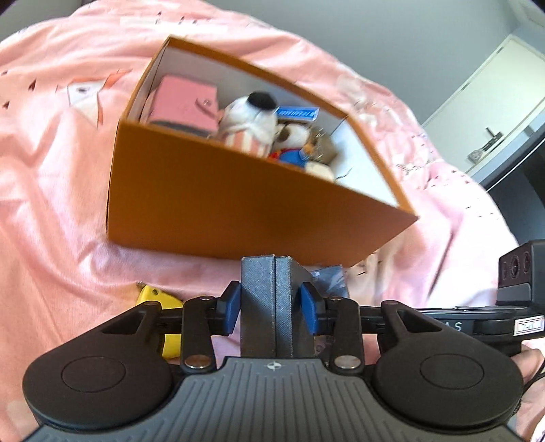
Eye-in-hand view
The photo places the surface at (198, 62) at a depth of 256 mm.
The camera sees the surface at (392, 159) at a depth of 650 mm.
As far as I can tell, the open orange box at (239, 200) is 166 mm from the camera.
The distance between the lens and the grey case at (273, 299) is 126 mm.
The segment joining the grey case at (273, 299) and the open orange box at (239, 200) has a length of 72 mm.
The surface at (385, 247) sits 353 mm from the camera.
